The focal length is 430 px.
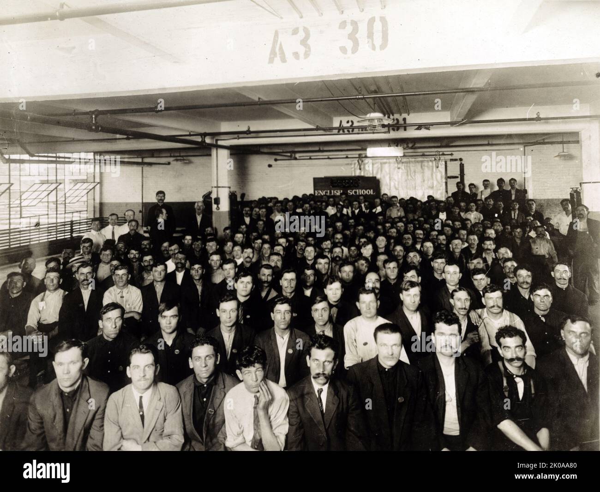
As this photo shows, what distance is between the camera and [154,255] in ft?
17.7

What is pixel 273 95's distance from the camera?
228 inches

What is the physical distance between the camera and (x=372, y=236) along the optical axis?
20.8ft

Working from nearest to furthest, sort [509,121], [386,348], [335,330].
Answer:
[386,348] < [335,330] < [509,121]

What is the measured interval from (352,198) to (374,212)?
223 cm

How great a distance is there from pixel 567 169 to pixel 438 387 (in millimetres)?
7657

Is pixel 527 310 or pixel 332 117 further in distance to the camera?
pixel 332 117

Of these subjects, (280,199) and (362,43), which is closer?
(362,43)

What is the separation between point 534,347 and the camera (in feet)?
11.4

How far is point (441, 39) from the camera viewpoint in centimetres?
292

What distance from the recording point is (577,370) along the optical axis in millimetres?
2986

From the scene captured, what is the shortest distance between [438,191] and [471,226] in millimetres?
4701

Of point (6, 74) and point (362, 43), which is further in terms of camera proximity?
point (6, 74)

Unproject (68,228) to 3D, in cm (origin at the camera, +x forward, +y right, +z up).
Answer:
(801, -430, 33)

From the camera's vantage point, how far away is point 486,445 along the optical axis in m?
2.90

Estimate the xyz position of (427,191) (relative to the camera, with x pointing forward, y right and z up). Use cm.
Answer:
(1091, 323, 139)

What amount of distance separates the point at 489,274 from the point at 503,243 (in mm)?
1370

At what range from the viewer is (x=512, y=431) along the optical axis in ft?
9.43

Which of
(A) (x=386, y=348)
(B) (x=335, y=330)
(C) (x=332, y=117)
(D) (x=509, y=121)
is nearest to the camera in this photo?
(A) (x=386, y=348)

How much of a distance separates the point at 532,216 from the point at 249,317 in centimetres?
513

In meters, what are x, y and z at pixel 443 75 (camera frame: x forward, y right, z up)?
(5.57, 1.85, 2.21)

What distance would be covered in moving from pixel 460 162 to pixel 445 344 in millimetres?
8605

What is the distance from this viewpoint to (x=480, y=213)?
7961 millimetres
